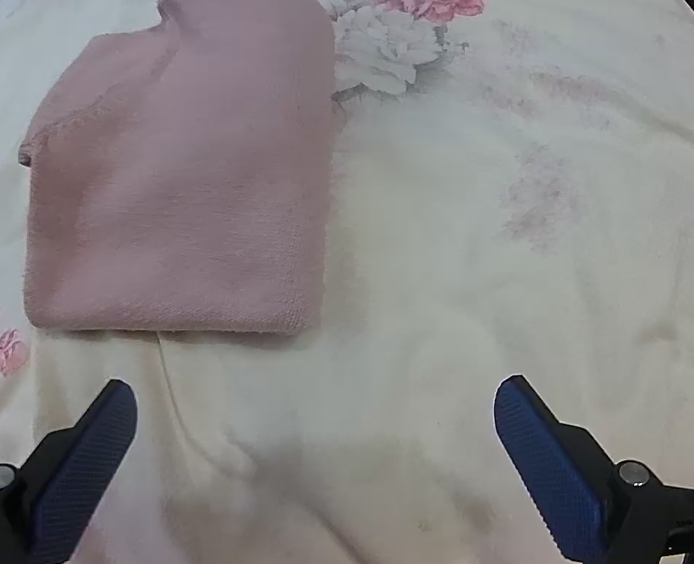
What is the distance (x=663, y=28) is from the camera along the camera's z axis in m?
0.375

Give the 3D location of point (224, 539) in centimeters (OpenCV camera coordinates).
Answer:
(-7.0, 15.8, 23.3)

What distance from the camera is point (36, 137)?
0.244 metres

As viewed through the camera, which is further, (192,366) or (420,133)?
(420,133)

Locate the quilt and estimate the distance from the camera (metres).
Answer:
(533, 193), 0.298 metres

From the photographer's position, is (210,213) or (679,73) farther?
(679,73)

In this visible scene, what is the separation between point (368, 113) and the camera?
0.324 meters

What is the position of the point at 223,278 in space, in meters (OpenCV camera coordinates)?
(-0.068, -0.001, 0.243)

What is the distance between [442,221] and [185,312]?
17.4 cm

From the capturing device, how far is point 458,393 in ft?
0.841

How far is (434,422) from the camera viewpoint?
0.824 ft

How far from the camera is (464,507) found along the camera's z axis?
0.233m

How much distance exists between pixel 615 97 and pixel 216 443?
0.427 m

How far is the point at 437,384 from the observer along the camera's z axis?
259mm

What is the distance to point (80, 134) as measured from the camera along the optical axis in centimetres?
25.2

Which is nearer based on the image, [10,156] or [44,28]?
[10,156]

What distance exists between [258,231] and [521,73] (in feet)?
0.890

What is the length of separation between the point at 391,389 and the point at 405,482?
0.056 m

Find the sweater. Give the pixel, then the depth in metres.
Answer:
[184,187], 0.248 metres
